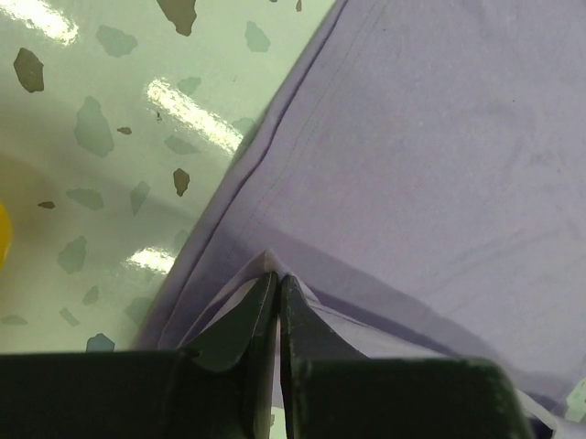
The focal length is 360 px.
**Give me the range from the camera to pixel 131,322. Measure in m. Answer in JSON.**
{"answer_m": 0.172}

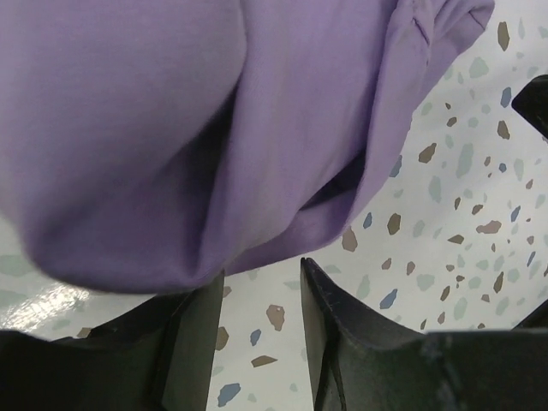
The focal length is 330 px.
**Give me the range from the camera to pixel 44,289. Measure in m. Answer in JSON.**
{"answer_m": 0.166}

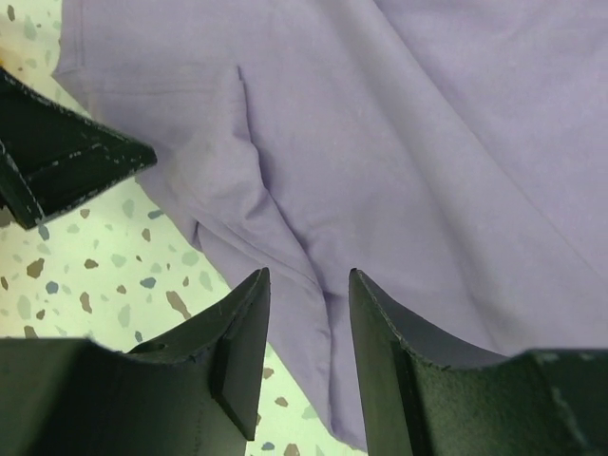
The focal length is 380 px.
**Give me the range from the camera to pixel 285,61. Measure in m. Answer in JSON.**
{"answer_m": 0.257}

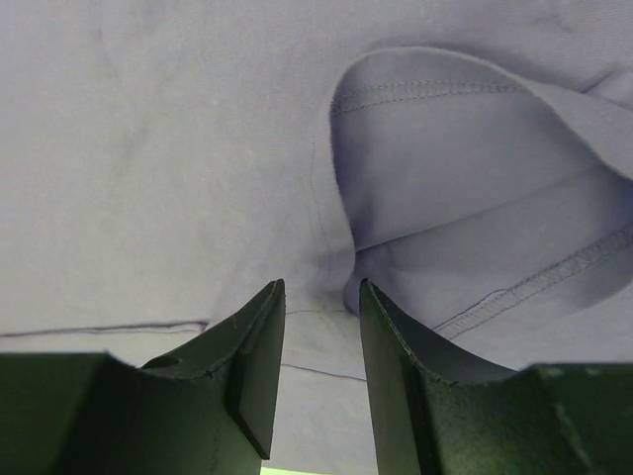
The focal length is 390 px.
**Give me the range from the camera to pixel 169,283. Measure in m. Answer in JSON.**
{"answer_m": 0.211}

